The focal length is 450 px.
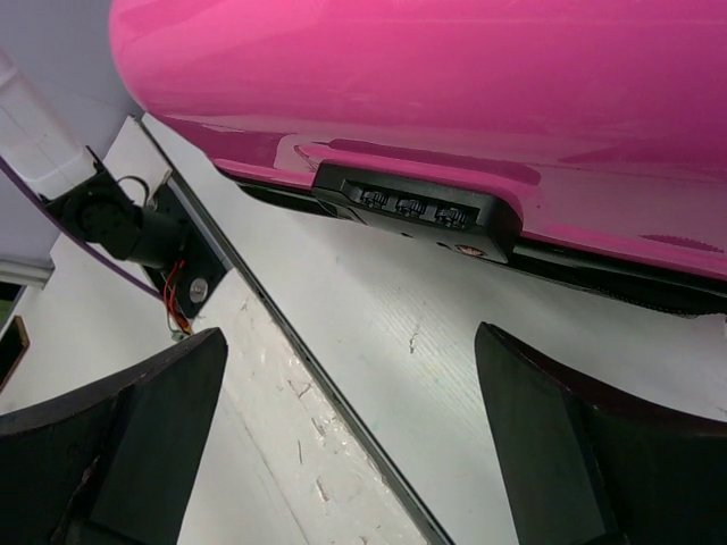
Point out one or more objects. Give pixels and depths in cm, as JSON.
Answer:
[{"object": "luggage", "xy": [454, 90], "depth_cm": 12.4}, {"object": "lock", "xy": [416, 210], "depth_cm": 15.5}]

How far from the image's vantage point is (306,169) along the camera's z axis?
0.681 ft

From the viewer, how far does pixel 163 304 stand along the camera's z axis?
1.755ft

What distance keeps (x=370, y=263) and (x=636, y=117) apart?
0.279 meters

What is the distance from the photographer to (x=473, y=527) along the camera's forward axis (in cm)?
28.6

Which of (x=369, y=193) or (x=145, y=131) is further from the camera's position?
(x=145, y=131)

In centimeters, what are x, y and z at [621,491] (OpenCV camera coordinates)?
(3.8, 3.2, 6.6)

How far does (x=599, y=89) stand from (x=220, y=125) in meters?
0.162

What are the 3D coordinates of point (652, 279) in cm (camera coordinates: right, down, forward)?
(10.2, 0.1, 15.8)

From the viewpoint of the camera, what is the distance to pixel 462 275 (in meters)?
0.326

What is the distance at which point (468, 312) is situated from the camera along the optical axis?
318mm

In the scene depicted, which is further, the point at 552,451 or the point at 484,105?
the point at 484,105

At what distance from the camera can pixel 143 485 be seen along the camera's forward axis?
9.3 centimetres

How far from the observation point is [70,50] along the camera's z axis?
60.0cm

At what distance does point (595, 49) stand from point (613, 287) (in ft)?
0.344

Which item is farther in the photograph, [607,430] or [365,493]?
[365,493]

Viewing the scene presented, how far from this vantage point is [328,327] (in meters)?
0.385

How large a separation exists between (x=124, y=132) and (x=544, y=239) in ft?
2.311
